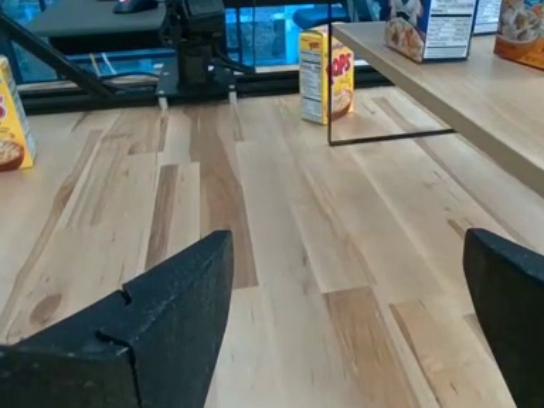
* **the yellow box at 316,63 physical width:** 8 cm.
